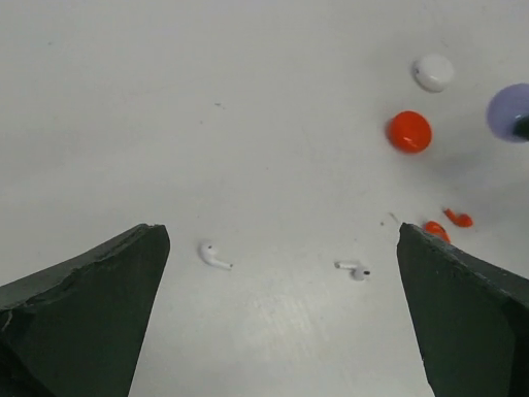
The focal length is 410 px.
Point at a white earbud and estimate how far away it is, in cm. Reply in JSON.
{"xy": [207, 252], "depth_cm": 35.8}
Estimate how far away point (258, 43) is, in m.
0.459
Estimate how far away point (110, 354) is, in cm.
10.7
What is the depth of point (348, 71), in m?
0.475
